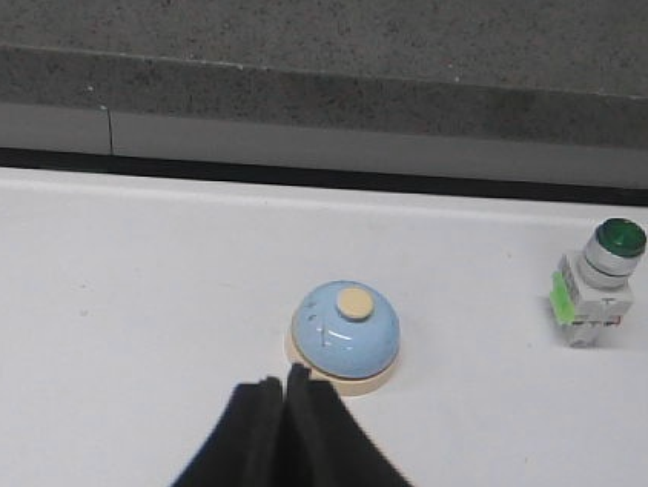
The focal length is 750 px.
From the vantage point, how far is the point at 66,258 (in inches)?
17.46

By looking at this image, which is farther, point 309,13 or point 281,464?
point 309,13

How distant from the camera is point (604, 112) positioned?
1.561ft

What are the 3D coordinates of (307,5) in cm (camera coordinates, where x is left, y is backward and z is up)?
(1.1, -49.4, 15.5)

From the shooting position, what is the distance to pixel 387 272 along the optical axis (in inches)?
18.70

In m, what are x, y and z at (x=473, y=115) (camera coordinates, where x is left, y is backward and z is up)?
(-0.092, -0.472, 0.078)

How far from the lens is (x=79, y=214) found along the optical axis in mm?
468

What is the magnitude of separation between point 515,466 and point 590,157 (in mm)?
223

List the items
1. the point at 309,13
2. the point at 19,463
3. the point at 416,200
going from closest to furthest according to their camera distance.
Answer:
the point at 19,463 < the point at 309,13 < the point at 416,200

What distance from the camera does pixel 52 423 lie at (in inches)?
14.60

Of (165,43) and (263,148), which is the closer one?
(165,43)

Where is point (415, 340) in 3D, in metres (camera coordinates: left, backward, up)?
(-0.053, -0.442, -0.056)

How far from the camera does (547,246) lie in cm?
51.0

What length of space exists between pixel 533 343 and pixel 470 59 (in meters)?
0.18

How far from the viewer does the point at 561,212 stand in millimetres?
534

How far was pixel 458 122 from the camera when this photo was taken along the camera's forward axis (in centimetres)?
47.6

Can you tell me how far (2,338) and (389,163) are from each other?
269 millimetres

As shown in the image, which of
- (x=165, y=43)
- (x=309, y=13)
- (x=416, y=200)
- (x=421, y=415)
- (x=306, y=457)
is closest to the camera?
(x=306, y=457)

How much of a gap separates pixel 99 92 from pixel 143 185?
73mm

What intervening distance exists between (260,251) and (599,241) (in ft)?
0.64

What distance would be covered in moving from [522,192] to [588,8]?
5.26 inches

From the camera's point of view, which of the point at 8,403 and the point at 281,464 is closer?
the point at 281,464

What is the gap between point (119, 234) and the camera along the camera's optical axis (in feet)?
1.52
